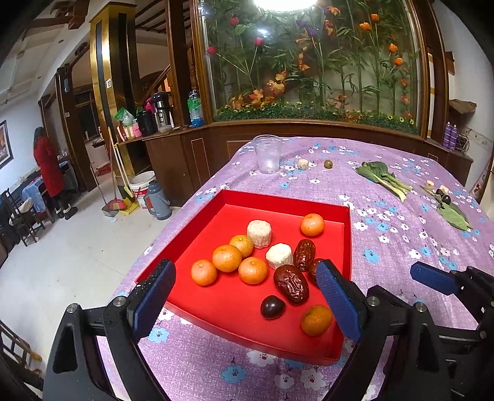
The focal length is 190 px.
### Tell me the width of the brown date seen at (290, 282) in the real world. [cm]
Around 3.0cm across.

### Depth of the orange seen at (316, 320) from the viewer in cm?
The depth is 14.3cm.

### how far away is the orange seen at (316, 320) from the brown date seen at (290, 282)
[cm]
roughly 5.4cm

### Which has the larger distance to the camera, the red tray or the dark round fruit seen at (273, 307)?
My answer is the red tray.

